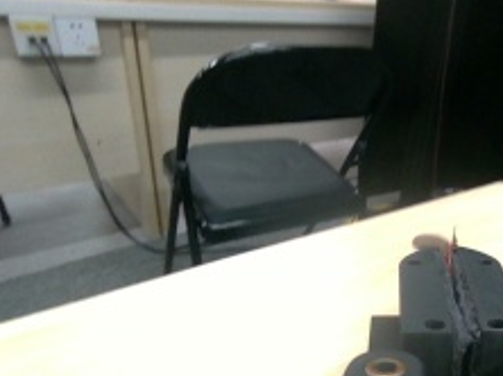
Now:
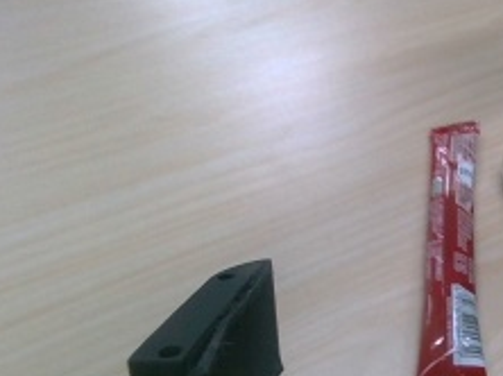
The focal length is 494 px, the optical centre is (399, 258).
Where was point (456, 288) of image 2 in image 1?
out of view
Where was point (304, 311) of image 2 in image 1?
out of view
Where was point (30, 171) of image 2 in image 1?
out of view
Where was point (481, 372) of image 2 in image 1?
out of view
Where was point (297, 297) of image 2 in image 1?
out of view
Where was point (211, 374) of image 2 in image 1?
on the gripper
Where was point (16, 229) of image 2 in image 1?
out of view
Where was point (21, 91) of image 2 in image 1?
out of view
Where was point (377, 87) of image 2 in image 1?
out of view
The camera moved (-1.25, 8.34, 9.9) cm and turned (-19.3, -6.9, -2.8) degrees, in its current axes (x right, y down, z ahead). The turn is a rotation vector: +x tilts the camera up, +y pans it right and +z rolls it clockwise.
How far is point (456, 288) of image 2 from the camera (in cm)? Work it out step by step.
Same point in image 1: out of view, so can't triangulate
Depth ~ 20.0 cm
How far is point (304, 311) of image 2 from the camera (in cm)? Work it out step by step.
Same point in image 1: out of view, so can't triangulate
Depth ~ 19.9 cm
